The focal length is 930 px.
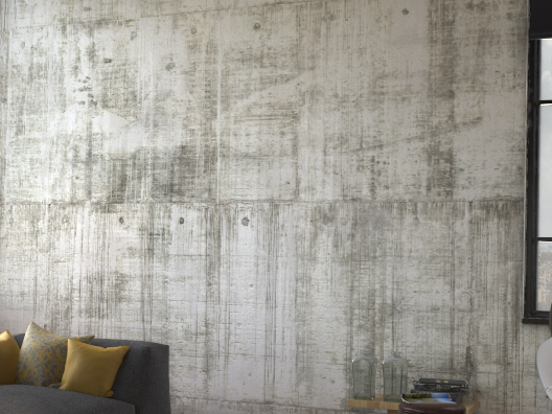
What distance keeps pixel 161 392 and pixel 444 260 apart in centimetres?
274

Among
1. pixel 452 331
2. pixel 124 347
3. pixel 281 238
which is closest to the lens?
pixel 124 347

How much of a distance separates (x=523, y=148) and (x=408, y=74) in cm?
108

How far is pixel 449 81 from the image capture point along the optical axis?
722 centimetres

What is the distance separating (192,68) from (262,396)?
2869mm

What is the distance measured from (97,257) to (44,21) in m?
2.29

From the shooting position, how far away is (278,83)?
7.76 meters

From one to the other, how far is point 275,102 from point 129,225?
171 cm

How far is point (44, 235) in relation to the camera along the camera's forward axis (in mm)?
8507

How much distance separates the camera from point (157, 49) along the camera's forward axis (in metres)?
8.22

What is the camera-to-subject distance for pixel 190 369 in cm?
785

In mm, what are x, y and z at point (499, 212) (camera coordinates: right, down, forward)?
(1684, 45, 6999)

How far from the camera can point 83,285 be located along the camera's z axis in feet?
27.3

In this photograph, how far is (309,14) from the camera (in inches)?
303

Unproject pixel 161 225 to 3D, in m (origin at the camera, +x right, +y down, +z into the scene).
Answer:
(-1.00, 0.16, 8.06)

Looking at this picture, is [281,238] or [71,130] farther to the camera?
[71,130]

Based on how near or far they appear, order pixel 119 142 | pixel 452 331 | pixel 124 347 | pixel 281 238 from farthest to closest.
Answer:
pixel 119 142, pixel 281 238, pixel 452 331, pixel 124 347

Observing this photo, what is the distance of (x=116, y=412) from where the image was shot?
4992 mm

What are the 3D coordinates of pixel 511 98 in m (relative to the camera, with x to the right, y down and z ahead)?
(1.78, -0.81, 7.03)

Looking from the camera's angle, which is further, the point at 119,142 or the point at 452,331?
the point at 119,142

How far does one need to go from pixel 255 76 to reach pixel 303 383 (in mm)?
2580

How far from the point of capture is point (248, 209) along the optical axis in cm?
777

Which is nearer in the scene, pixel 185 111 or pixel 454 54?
pixel 454 54
